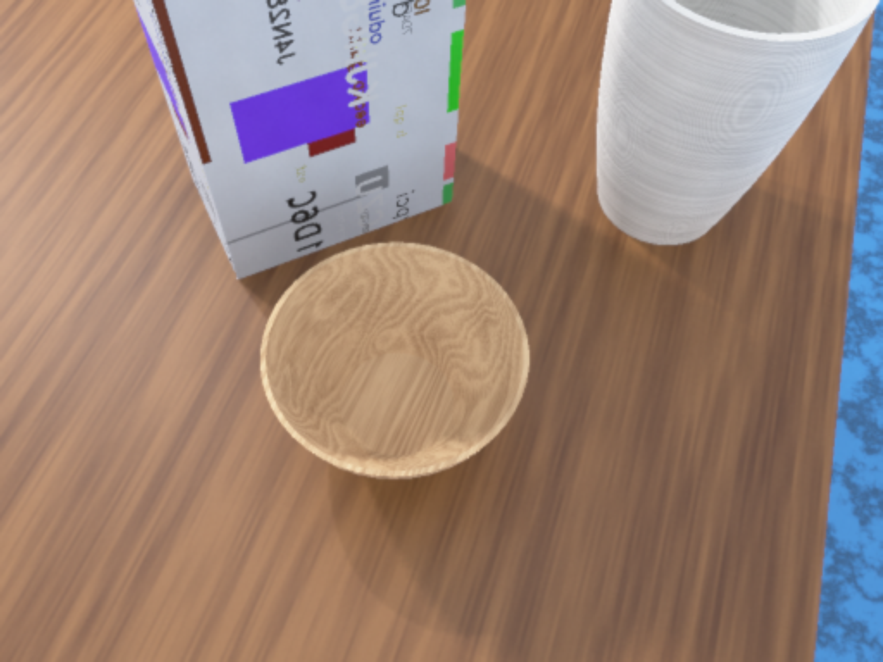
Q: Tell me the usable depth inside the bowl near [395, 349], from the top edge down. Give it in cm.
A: 3.9 centimeters
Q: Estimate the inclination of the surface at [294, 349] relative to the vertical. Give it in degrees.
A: 27 deg
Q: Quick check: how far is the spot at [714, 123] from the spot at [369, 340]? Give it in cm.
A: 14.2 centimeters
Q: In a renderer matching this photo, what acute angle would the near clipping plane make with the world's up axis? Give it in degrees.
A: 59 deg
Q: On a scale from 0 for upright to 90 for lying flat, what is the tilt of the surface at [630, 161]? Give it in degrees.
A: 8 deg
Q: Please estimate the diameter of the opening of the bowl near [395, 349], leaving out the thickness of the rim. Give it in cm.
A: 8.4 centimeters
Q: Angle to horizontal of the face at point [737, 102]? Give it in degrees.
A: 87 deg
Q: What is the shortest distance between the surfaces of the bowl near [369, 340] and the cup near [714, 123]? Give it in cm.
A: 7.3 centimeters
